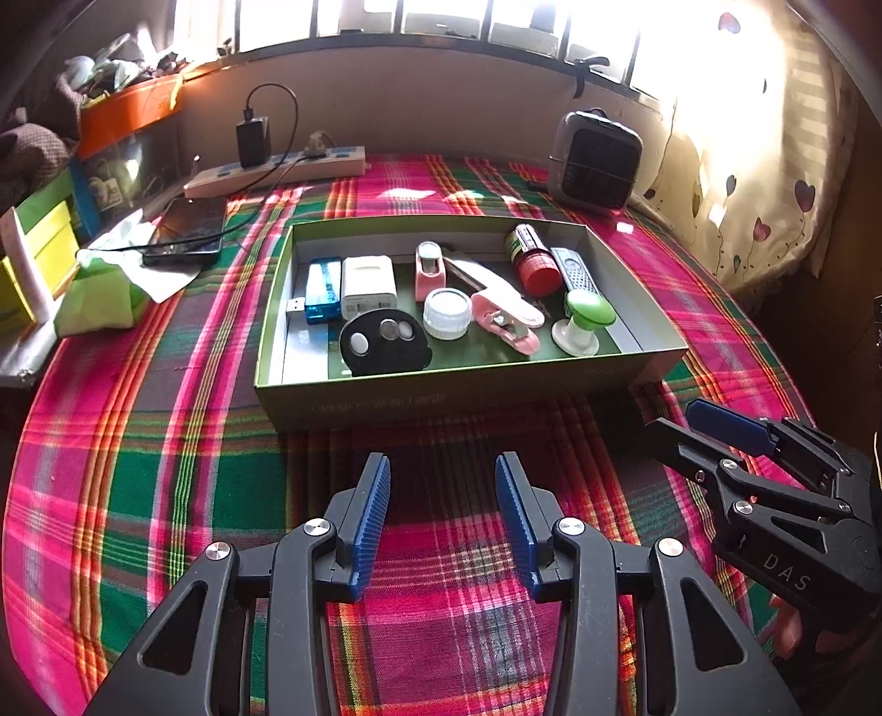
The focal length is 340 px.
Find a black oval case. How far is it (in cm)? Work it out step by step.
Pixel: (383, 341)
Edges: (338, 345), (427, 337)
Size in the image = sqrt((427 - 338)^2 + (345 - 337)^2) = 89 px
Actual size: about 4.6 cm
Depth = focal length * actual size / size in the image = 340 * 4.6 / 89 = 17.6 cm
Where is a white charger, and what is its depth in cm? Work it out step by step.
Pixel: (367, 286)
Edges: (342, 290), (395, 284)
Size in the image = sqrt((395 - 342)^2 + (290 - 284)^2) = 53 px
Actual size: about 3.1 cm
Depth = focal length * actual size / size in the image = 340 * 3.1 / 53 = 19.9 cm
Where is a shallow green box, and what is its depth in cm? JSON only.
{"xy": [441, 394], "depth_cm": 14.6}
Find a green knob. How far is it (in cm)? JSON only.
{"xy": [586, 319], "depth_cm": 17.9}
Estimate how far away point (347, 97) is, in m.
0.40
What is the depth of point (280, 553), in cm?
6.5
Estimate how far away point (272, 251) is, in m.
0.23
